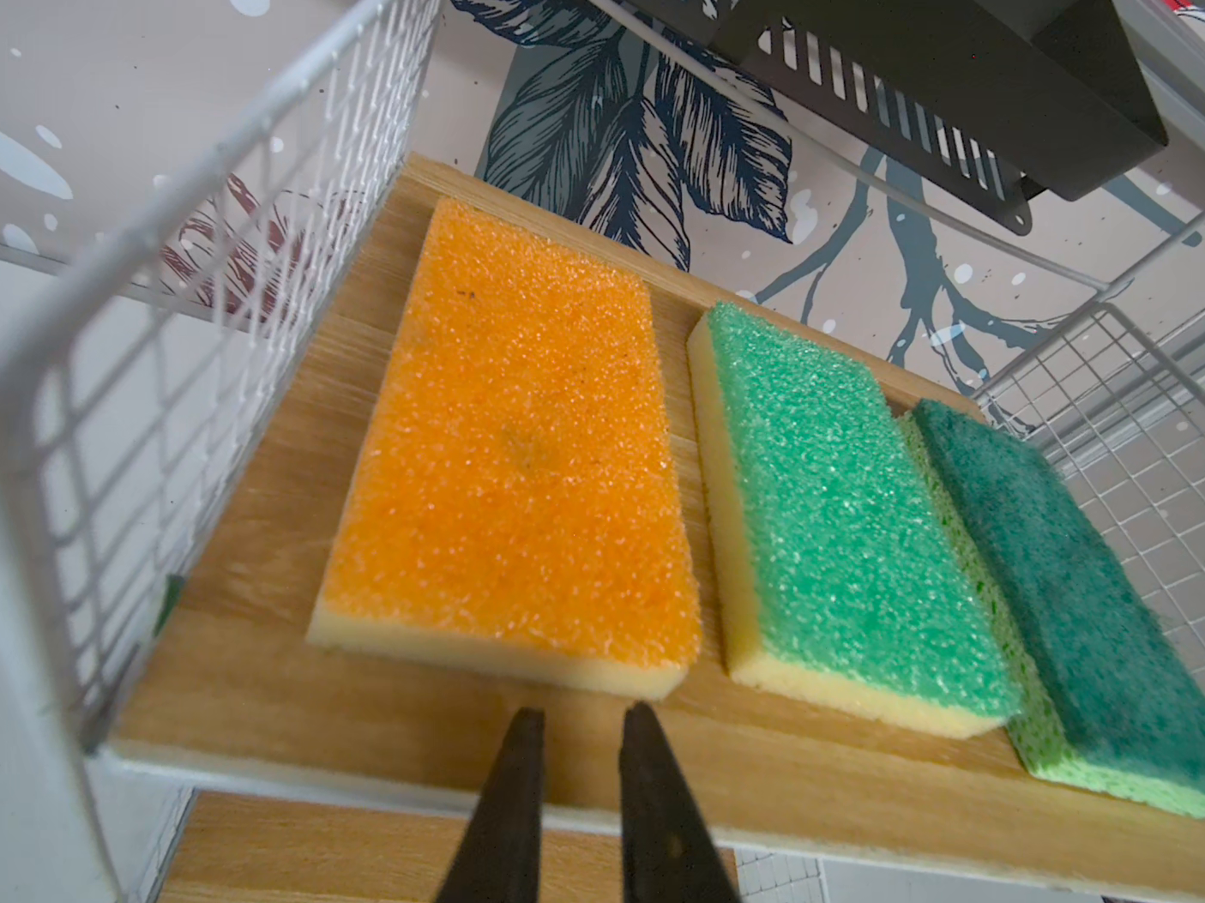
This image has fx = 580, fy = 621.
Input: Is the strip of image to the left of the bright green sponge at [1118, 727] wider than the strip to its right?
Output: yes
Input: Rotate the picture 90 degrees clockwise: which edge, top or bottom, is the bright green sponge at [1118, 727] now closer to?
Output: bottom
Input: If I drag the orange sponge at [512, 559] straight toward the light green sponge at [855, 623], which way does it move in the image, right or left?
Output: right
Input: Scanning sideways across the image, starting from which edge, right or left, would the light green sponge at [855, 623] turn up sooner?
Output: right
